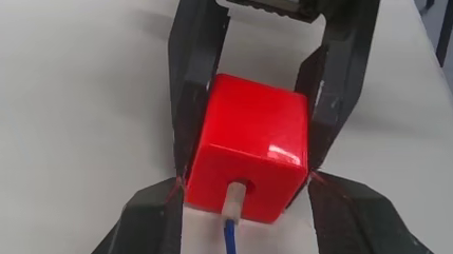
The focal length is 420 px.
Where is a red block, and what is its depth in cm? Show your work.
Location: (249, 147)
Endpoints: (200, 139), (307, 165)
Apparent size = √((307 − 200)² + (165 − 139)²) = 110 px
True size ≈ 2.8 cm
Distance from the camera = focal length × true size / apparent size = 420 × 2.8 / 110 = 10.7 cm
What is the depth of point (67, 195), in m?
0.119
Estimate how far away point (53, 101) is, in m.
0.140
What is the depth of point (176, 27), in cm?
12.2
